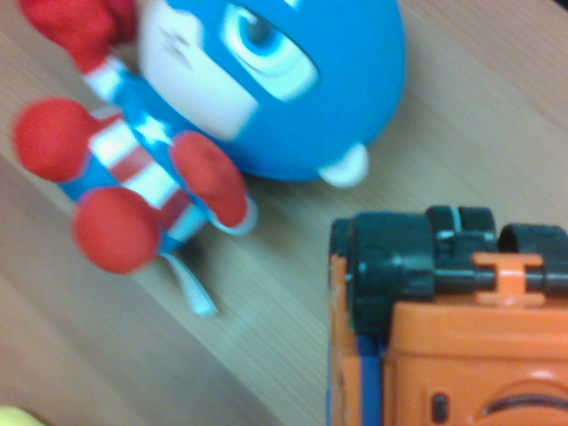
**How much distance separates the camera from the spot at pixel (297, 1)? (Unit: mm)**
208 mm

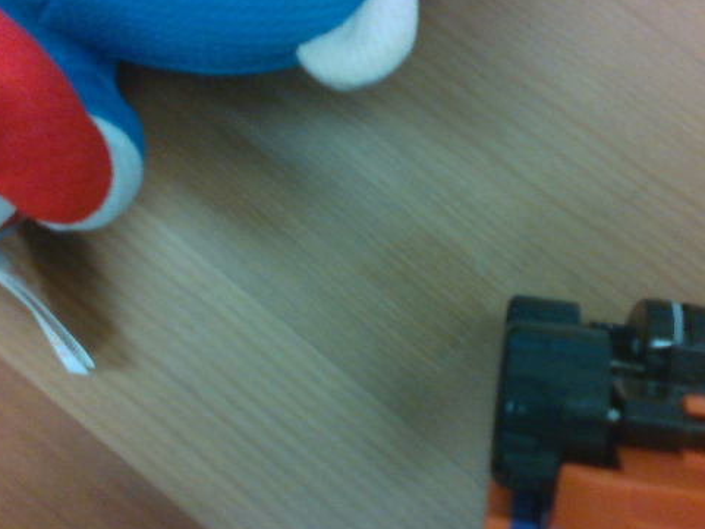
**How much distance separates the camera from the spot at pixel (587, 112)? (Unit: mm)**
151 mm

